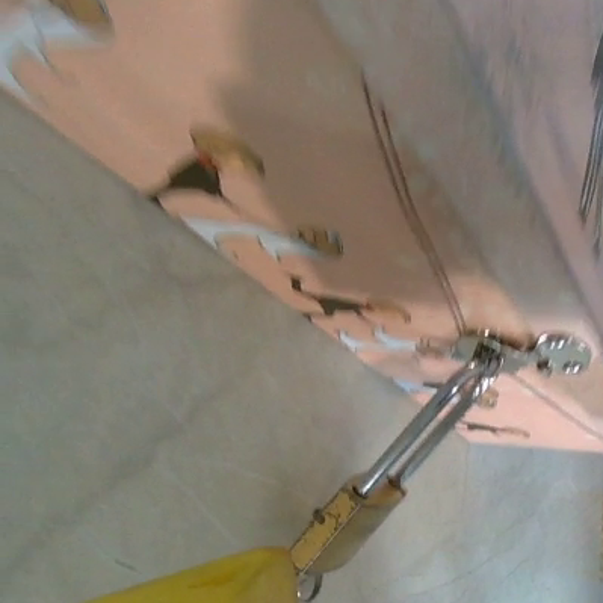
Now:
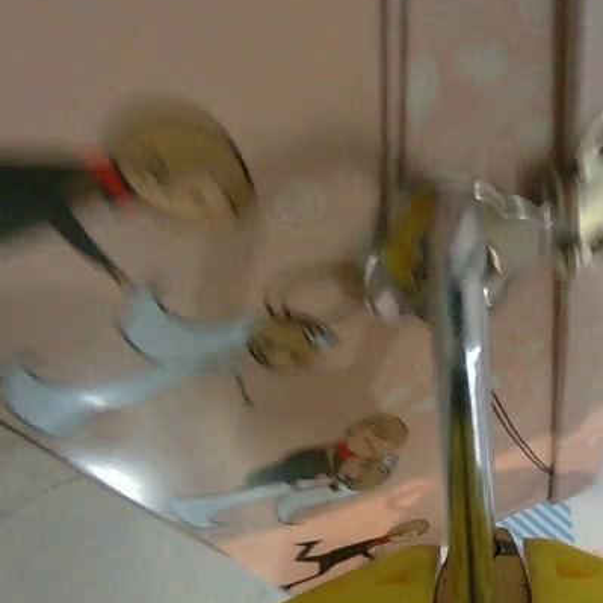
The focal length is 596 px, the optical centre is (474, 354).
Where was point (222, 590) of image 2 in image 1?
hidden
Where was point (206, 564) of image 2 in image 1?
hidden
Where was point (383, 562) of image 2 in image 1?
on the gripper
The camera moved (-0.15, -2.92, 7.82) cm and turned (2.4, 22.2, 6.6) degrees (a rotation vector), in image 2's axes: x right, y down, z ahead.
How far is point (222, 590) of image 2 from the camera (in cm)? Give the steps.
In image 1: hidden, so can't triangulate
Depth by eye ≈ 22.8 cm
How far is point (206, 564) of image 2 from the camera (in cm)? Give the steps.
In image 1: hidden, so can't triangulate
Depth by eye ≈ 21.9 cm
